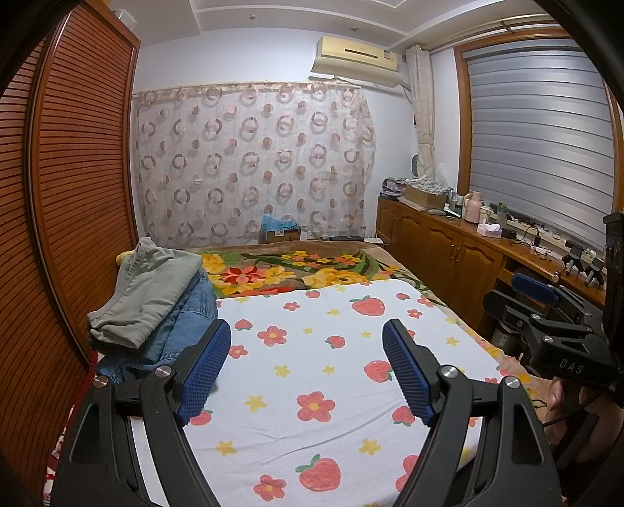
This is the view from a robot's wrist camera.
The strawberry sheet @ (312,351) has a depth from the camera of 0.387 metres.
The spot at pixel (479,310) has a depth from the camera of 1.237 metres.
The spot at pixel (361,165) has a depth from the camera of 2.130 metres.
